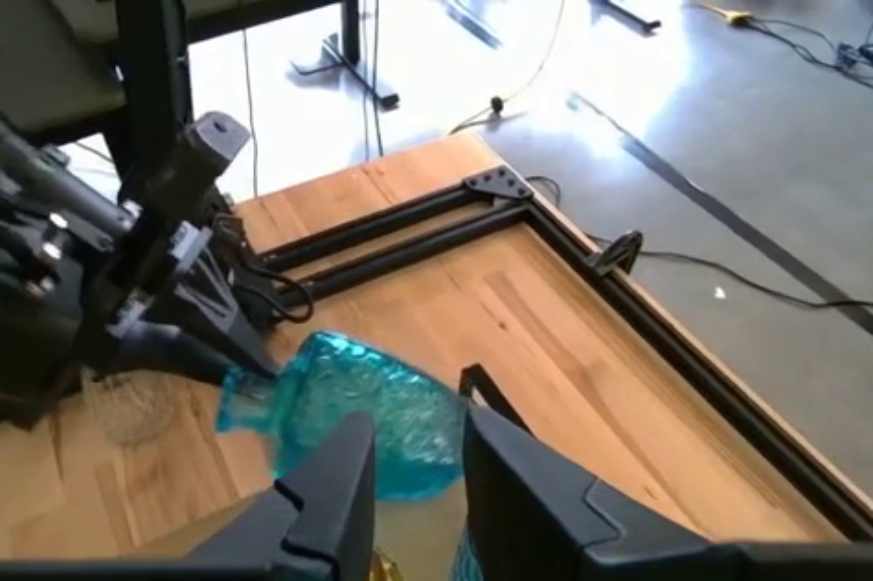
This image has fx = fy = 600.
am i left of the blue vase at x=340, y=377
No

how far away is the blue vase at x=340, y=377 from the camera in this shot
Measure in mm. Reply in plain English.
Roughly 300 mm.

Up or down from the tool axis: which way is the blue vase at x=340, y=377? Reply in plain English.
You'd move down.

